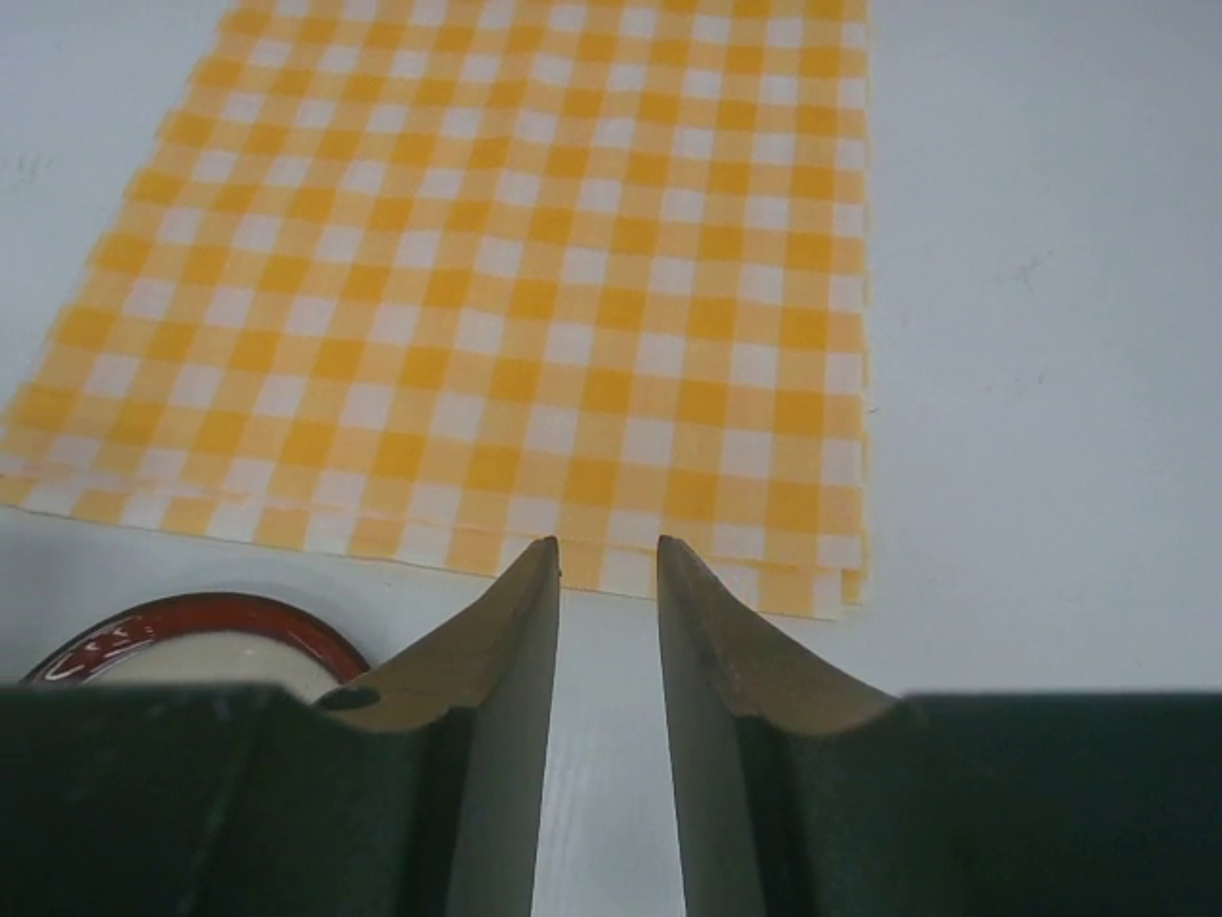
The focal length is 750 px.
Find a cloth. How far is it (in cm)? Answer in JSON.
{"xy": [455, 281], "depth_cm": 42.8}
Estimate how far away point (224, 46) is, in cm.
52.1
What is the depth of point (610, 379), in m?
0.398
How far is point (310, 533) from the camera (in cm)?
37.2
